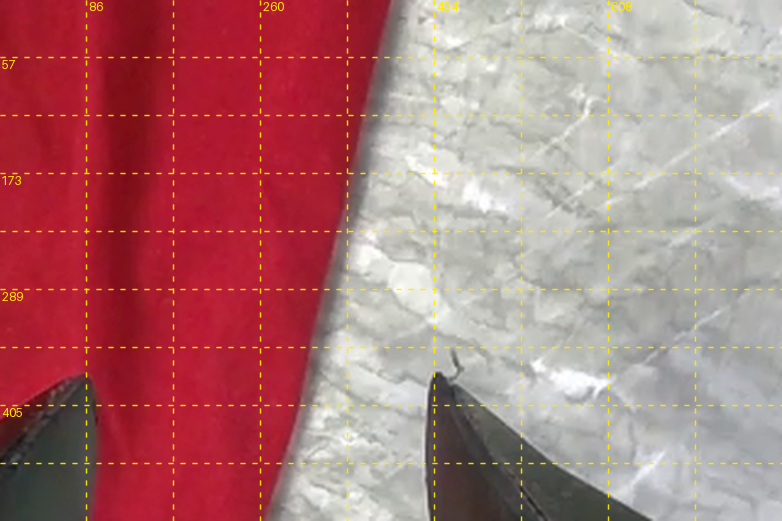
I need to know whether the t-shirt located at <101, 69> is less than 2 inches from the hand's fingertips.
No.

